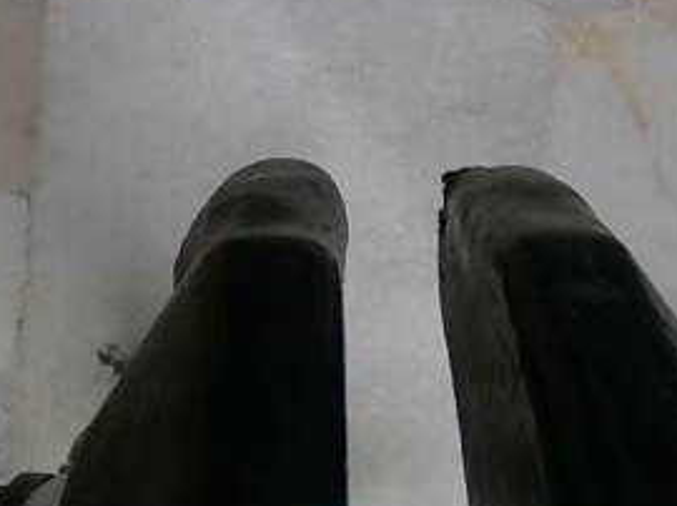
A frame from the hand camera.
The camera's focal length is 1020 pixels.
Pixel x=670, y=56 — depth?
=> Maybe 65.0 cm.
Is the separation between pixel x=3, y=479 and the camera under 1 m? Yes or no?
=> Yes.
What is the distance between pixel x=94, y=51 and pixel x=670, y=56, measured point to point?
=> 37.1 cm or so.
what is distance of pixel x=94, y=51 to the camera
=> Looks like 62.7 cm.
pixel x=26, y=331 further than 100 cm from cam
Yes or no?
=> No.
